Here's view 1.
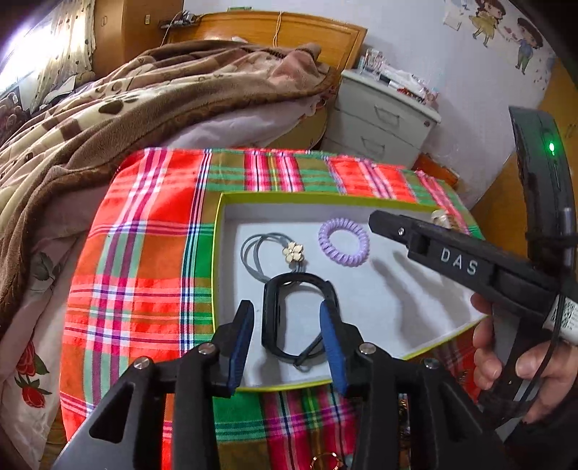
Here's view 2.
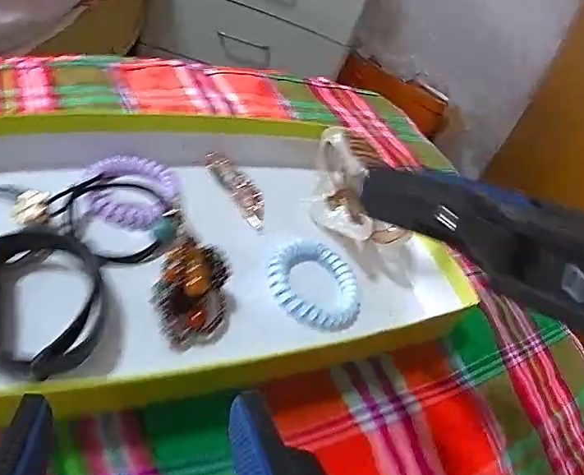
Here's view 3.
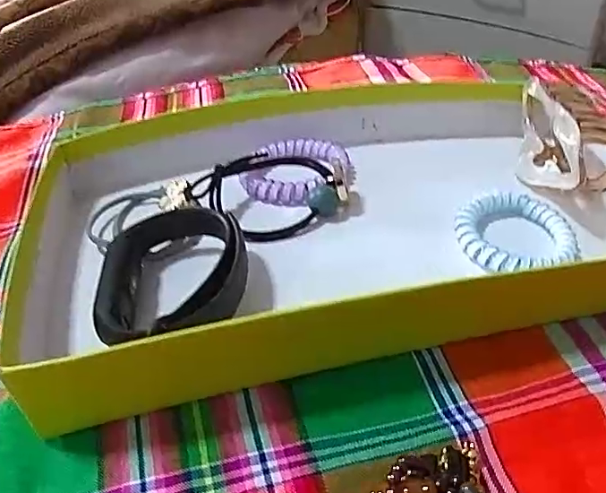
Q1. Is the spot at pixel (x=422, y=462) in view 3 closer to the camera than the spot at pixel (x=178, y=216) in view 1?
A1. Yes

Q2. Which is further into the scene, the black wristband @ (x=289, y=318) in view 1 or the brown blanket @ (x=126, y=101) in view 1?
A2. The brown blanket

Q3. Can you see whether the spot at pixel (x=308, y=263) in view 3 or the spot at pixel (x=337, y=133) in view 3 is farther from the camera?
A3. The spot at pixel (x=337, y=133) in view 3

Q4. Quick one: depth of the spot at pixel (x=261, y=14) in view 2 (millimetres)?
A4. 866 mm

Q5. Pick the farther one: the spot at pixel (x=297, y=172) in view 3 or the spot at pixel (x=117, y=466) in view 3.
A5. The spot at pixel (x=297, y=172) in view 3

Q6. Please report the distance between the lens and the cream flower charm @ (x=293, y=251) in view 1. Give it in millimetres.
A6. 177 mm

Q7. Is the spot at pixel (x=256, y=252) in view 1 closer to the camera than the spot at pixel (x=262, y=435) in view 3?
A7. No

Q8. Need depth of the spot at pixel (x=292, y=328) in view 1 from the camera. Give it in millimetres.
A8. 154 mm

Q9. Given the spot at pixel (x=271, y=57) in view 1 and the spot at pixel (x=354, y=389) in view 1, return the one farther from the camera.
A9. The spot at pixel (x=271, y=57) in view 1

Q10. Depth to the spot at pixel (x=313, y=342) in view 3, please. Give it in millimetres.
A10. 162 mm

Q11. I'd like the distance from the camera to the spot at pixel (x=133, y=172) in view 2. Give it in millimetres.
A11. 265 mm

